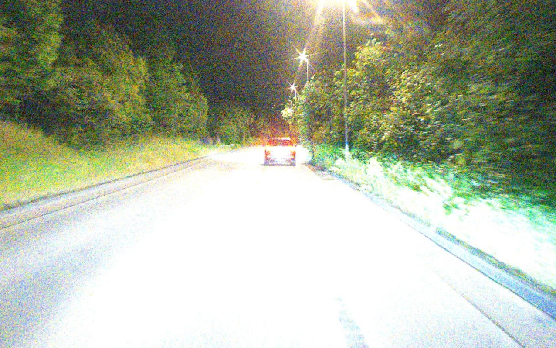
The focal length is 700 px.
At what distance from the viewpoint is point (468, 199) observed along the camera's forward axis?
9.52 meters

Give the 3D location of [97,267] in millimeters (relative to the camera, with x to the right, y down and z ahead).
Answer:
(-2146, 1048, 8471)

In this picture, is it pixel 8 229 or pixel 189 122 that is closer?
pixel 8 229

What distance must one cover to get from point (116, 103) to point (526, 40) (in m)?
18.1

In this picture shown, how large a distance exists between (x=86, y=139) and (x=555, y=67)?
1800cm

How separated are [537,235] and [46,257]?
5.89 metres

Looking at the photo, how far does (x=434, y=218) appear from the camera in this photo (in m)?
11.3

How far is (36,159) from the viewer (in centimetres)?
1797

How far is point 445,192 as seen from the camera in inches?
452

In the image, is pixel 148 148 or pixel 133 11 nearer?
pixel 148 148

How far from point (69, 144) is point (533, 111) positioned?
17912mm

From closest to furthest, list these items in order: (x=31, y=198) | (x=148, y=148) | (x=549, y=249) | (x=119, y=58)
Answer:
1. (x=549, y=249)
2. (x=31, y=198)
3. (x=119, y=58)
4. (x=148, y=148)

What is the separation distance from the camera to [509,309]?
642cm

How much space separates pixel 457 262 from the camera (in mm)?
8940

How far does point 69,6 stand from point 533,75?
42.4 feet

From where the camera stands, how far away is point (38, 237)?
10.9m

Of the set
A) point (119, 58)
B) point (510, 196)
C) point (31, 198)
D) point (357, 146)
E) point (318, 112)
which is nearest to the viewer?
point (510, 196)

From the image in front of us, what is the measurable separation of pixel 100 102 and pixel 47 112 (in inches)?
70.9

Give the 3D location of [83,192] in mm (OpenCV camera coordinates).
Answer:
(-5179, 465, 18883)

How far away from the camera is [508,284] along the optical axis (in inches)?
294

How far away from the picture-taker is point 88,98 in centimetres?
2469

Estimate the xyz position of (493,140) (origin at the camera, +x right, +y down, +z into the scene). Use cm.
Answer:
(258, -38, 838)

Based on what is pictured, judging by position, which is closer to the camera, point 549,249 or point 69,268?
point 549,249
